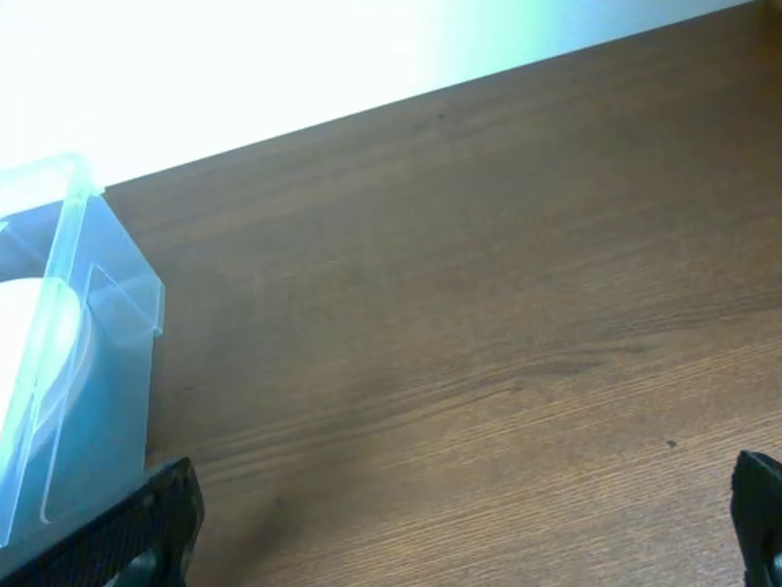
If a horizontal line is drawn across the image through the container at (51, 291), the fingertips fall below it.
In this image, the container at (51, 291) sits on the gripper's left.
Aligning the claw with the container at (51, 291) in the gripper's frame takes 0.245 meters left and 0.060 meters down.
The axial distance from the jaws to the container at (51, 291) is 0.215 meters.
